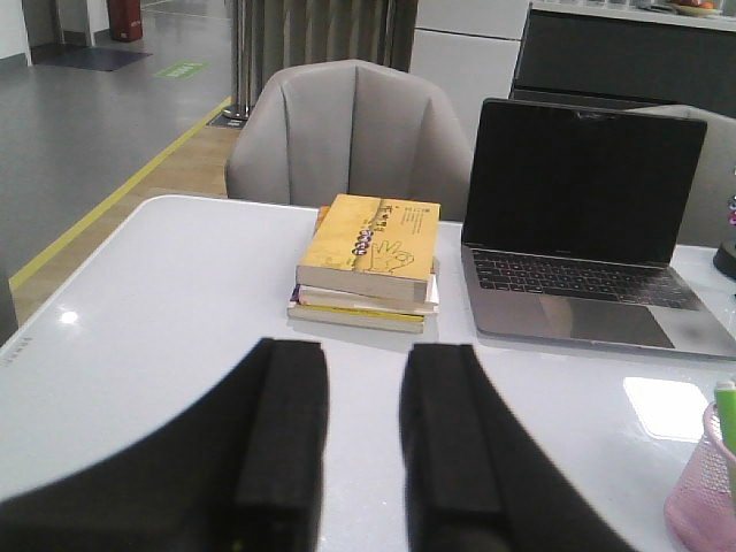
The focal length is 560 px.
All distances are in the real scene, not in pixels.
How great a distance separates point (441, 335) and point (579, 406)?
0.157m

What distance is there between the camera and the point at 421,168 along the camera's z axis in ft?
3.623

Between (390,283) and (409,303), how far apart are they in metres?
0.034

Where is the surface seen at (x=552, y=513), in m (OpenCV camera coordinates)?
(0.023, 0.033, 0.071)

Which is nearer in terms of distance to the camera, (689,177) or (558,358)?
(558,358)

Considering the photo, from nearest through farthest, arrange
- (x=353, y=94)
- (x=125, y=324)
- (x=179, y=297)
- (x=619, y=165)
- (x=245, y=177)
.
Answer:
(x=125, y=324) < (x=179, y=297) < (x=619, y=165) < (x=245, y=177) < (x=353, y=94)

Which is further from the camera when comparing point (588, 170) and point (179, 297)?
point (588, 170)

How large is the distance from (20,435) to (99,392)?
6.7cm

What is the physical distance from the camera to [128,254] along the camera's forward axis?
717mm

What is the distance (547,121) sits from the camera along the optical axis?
29.57 inches

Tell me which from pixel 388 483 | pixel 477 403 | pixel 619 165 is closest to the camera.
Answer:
pixel 477 403

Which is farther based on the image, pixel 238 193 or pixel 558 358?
pixel 238 193

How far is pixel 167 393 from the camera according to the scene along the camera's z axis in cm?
51.4

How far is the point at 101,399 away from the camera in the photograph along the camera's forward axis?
0.501 m

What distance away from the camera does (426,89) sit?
1.122 m

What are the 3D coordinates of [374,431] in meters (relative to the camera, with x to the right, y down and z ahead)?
(0.005, 0.159, 0.495)

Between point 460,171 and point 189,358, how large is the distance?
0.652 metres

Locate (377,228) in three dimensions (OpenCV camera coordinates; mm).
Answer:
(11, -28, 702)

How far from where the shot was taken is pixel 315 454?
0.084m

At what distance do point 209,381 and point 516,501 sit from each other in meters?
0.501

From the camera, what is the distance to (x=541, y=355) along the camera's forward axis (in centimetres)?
61.4

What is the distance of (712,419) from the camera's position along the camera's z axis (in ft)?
1.354

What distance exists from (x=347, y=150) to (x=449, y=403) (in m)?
1.064
